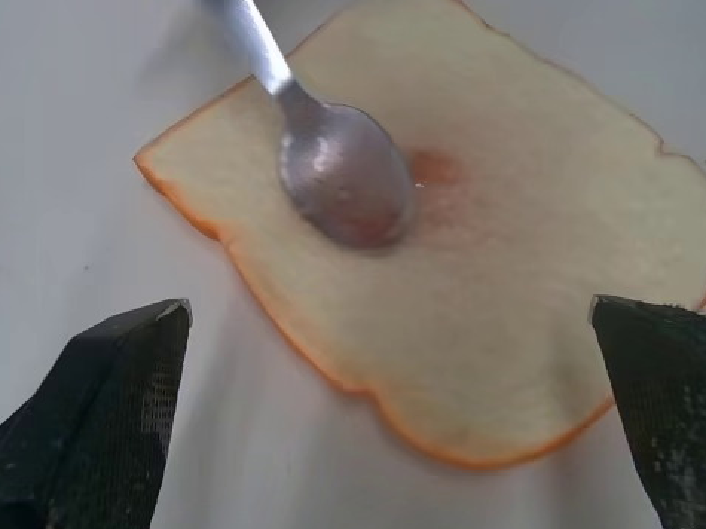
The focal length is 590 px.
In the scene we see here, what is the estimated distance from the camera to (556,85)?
0.17 metres

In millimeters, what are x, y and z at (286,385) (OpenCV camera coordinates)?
(-16, 29, 141)

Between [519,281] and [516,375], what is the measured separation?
2.4cm

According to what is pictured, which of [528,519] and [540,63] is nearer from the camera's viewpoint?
[528,519]

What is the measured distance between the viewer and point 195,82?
0.19 meters

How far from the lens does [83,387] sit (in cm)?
6.7

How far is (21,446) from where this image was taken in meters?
0.06

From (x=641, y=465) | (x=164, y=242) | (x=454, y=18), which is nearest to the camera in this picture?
(x=641, y=465)

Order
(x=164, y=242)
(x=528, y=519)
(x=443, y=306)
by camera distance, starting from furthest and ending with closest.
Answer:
(x=164, y=242) → (x=443, y=306) → (x=528, y=519)

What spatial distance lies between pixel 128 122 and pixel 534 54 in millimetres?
130

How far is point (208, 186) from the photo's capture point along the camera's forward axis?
166 mm

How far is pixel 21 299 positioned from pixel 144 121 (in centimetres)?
6.7

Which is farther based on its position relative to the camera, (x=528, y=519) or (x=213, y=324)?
(x=213, y=324)

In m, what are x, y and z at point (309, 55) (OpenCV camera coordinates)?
(-0.014, -0.067, 0.187)

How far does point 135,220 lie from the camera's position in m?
0.17

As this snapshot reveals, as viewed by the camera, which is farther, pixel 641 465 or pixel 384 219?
pixel 384 219

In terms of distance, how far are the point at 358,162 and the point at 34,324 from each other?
0.10 m

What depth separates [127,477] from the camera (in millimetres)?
73

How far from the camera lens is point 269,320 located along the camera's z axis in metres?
0.15

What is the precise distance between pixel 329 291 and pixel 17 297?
0.09m

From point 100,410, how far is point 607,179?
0.444 feet

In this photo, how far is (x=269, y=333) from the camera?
0.15 meters

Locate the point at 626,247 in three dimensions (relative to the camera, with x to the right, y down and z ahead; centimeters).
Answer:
(6.7, -0.4, 14.4)
